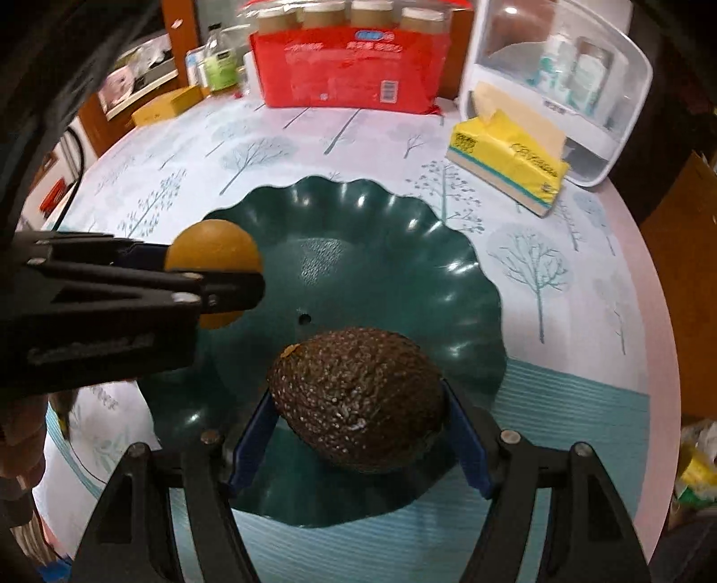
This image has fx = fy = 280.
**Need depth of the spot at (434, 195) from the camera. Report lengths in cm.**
about 24.5 cm

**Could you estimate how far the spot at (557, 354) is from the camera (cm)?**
about 17.1 cm

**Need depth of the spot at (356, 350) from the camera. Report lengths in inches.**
about 3.6 in

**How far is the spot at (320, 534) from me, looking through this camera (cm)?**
about 11.7 cm

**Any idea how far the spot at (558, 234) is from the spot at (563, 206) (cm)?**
about 7.1 cm

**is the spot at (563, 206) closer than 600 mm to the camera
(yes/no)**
yes

